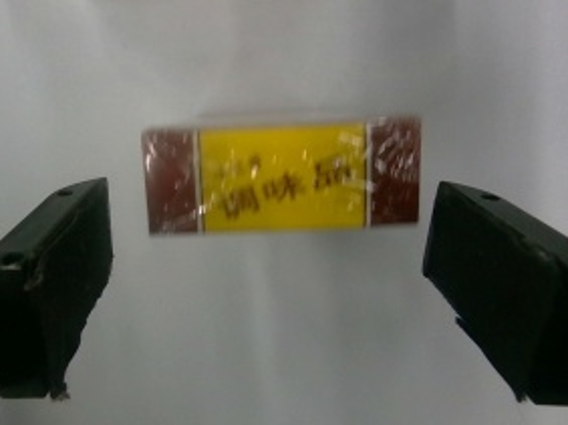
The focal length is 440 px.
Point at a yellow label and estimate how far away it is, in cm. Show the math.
Position in the image: (282, 174)
Edge pixels: (202, 181), (365, 174)
Size in pixels = √((365 - 202)² + (181 - 174)²) = 163 px
Actual size ≈ 3.4 cm
Depth = focal length × actual size / size in pixels = 440 × 3.4 / 163 = 9.2 cm
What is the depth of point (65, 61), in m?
0.209
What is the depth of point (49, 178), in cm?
21.9
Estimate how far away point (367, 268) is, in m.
0.224
